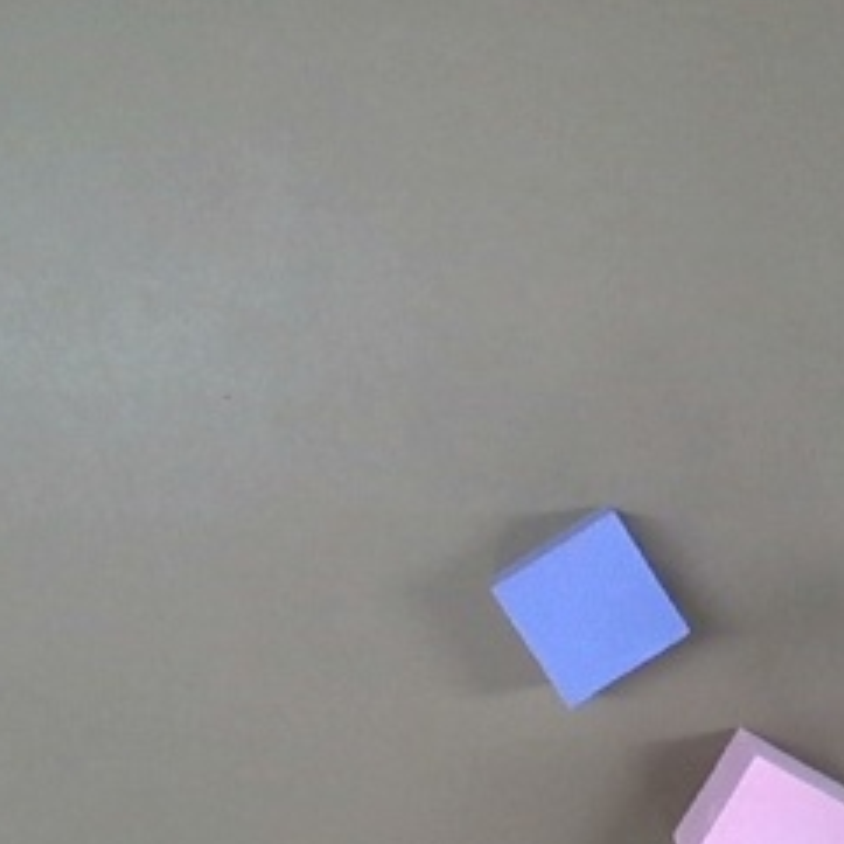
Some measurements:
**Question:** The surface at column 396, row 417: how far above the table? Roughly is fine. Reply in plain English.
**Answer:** Measured up from the table, the surface at column 396, row 417 is at 0 cm.

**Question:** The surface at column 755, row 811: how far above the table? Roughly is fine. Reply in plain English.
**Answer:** Measured up from the table, the surface at column 755, row 811 is at 6 cm.

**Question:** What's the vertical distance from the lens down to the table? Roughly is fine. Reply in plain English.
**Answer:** The lens's height over the table is 62 cm.

